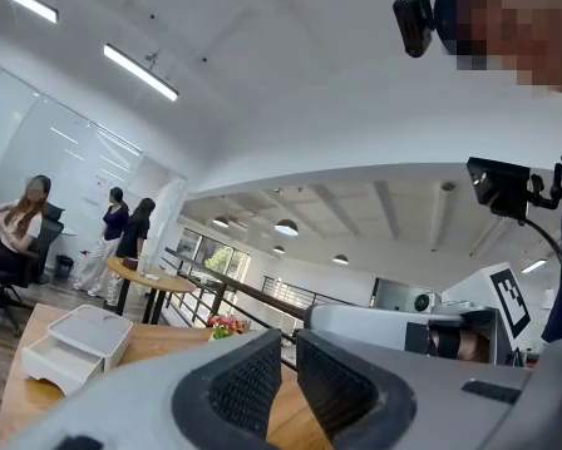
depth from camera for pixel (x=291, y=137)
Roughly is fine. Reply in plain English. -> Roughly 2.2 m.
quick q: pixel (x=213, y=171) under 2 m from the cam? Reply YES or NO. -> NO
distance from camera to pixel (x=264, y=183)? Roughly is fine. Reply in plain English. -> About 2.3 m.
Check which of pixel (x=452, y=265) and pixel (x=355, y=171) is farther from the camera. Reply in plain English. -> It's pixel (x=452, y=265).
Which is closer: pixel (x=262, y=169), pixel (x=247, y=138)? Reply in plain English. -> Looks like pixel (x=262, y=169).
